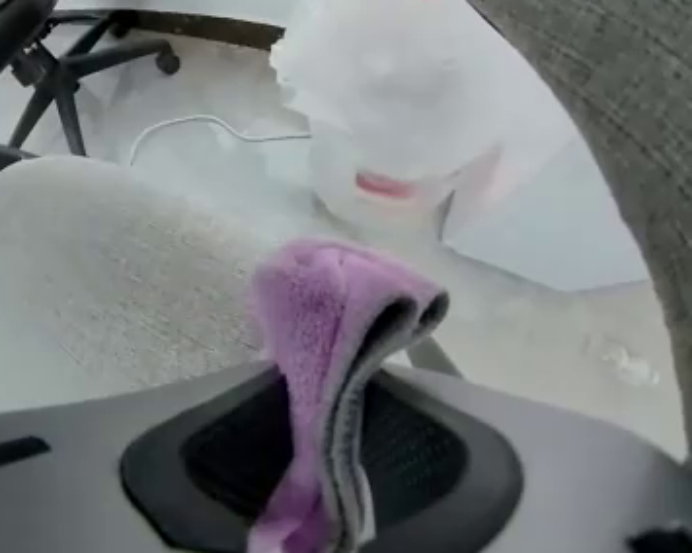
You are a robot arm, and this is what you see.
Query: depth of the purple cloth at column 322, row 326
Give it in cm. A rough figure will do.
Result: It's roughly 9 centimeters from the lens.
Query: If I'm looking through this camera, how far away is pixel column 492, row 324 in cm? A rough figure will do.
Result: The depth is 58 centimeters.
Query: Camera-to-seat at column 76, row 273 range in cm? A rough figure will do.
Result: About 13 centimeters.
Query: In this image, which is closer: pixel column 340, row 160 or pixel column 529, row 156?
Result: Pixel column 529, row 156 is in front.
Query: What distance separates pixel column 511, row 180 from the camera in cm? A rough figure will do.
Result: The camera is 31 centimeters from pixel column 511, row 180.
Query: Can you tell me whether pixel column 505, row 234 or pixel column 363, row 404 is closer to the camera?
Result: Pixel column 363, row 404.
